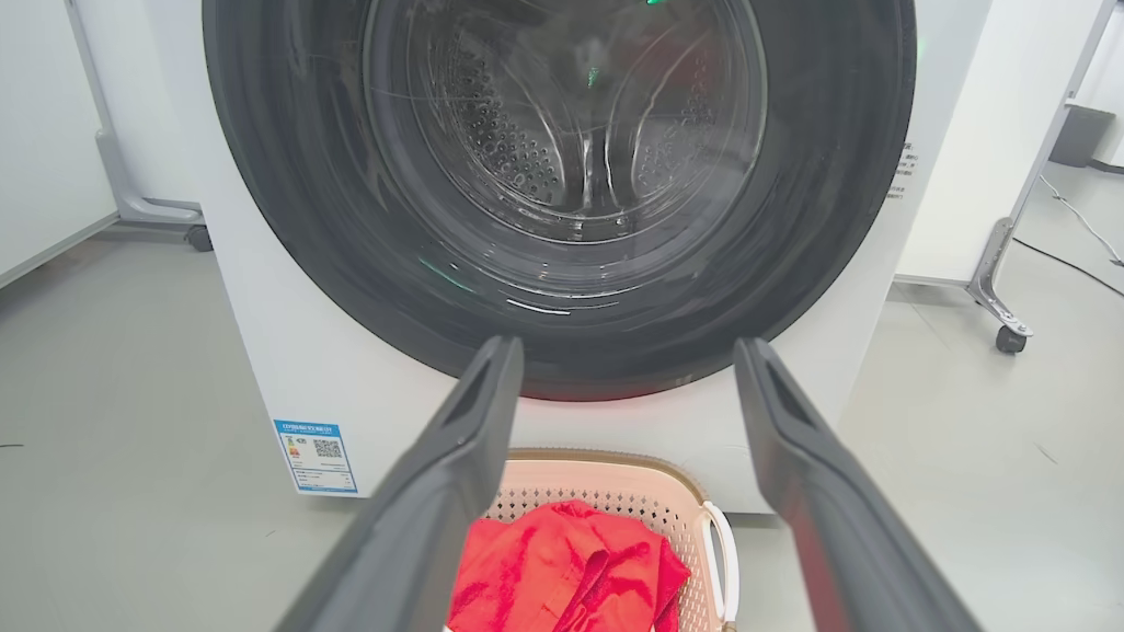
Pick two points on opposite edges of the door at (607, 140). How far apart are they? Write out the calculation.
True span ≈ 45.7 cm
Opposite edges: (227, 140), (902, 140)
Apparent span = 902 − 227 = 675 px
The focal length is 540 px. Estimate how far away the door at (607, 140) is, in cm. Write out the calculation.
Depth = focal length × true span ÷ apparent span = 540 × 45.7 ÷ 675 = 36.6 cm
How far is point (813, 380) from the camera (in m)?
0.51
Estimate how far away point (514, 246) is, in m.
0.47
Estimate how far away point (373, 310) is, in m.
0.43
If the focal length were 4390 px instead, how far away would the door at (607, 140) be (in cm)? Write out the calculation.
Depth = focal length × true span ÷ apparent span = 4390 × 45.7 ÷ 675 = 297.2 cm
